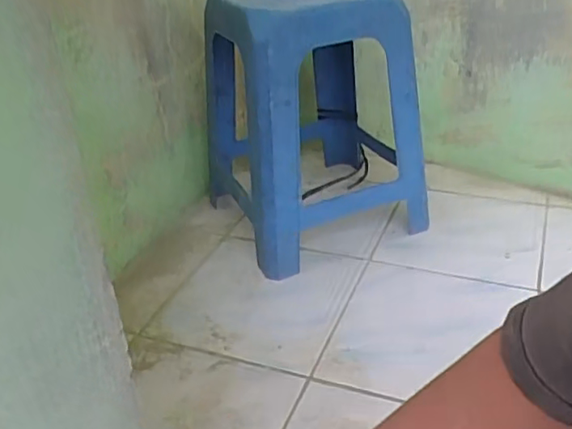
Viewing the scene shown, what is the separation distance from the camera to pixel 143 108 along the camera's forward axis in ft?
3.784

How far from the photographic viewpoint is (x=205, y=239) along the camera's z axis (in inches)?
48.14

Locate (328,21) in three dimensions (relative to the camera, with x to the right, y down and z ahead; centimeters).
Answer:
(7.2, -32.3, 100.8)

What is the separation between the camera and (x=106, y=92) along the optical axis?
1052 millimetres

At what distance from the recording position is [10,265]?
32.3 centimetres

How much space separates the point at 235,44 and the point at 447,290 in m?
0.548

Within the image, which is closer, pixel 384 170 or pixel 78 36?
pixel 78 36

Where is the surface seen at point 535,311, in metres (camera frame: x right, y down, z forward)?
(0.149, 0.058, 0.353)

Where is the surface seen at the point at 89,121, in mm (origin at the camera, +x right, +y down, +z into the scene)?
(-328, -155, 1032)

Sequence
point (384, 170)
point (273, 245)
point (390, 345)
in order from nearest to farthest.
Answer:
point (390, 345) < point (273, 245) < point (384, 170)

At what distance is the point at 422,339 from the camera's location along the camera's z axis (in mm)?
905

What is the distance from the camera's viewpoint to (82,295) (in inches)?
14.81

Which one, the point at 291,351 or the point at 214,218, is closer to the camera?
the point at 291,351

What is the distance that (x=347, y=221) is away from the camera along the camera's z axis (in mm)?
1126

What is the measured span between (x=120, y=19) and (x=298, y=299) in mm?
574

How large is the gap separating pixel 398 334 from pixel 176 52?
0.694m

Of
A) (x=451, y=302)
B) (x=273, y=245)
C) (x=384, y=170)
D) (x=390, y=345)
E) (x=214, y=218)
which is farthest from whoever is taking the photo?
(x=384, y=170)

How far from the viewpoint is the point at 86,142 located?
1028 mm

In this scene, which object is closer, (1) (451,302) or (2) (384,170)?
(1) (451,302)

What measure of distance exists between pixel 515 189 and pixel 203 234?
69.3 centimetres

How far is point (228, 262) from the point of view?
1.149 metres

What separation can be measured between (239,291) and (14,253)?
0.764 m

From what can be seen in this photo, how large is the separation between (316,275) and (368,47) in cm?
48.3
